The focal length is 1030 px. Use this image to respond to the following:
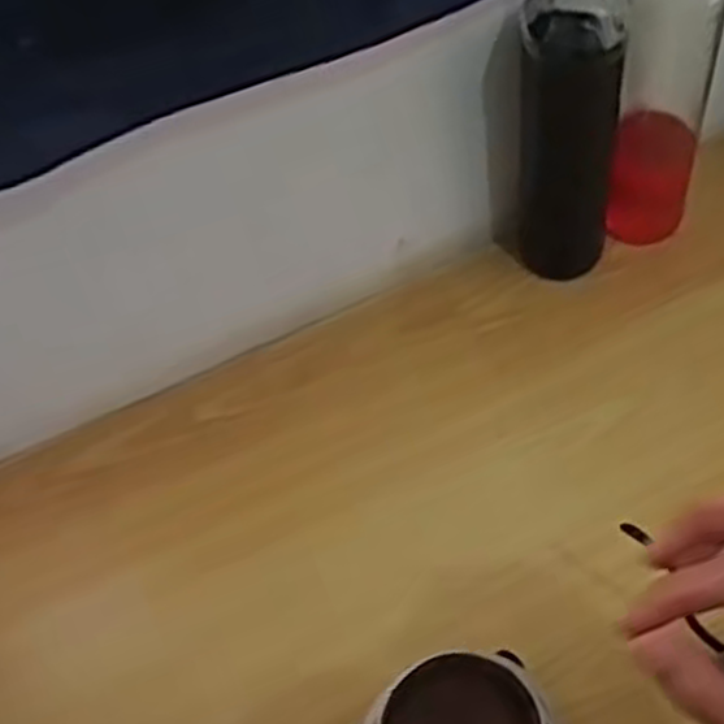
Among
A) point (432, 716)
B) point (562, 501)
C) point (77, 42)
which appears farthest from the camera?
point (562, 501)

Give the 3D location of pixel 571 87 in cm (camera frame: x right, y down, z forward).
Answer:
(11.9, -15.1, 59.3)

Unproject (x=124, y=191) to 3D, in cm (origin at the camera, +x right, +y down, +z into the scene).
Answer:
(-13.2, -9.3, 64.4)

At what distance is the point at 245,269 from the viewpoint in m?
0.693

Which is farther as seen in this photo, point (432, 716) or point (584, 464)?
point (584, 464)

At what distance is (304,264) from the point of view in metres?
0.703

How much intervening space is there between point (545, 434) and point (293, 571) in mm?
181

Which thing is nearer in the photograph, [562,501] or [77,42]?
[77,42]

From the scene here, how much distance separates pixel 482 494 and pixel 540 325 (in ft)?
0.429

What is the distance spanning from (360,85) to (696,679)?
0.428 metres

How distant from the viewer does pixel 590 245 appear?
71.0 centimetres

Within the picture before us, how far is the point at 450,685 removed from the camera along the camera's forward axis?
0.407 meters

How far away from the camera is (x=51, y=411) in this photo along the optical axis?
0.679 metres

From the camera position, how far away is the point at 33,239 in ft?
2.077

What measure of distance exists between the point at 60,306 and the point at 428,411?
0.227 m

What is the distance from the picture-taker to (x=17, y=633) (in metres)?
0.626

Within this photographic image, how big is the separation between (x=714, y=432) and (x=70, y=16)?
428 millimetres

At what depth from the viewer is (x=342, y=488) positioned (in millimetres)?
647

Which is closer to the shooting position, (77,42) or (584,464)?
(77,42)

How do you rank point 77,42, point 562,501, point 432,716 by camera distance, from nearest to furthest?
point 432,716 < point 77,42 < point 562,501

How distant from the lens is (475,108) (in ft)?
2.140

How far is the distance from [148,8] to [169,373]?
0.255 m

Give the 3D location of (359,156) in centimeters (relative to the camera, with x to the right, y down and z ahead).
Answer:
(0.2, -12.3, 67.1)
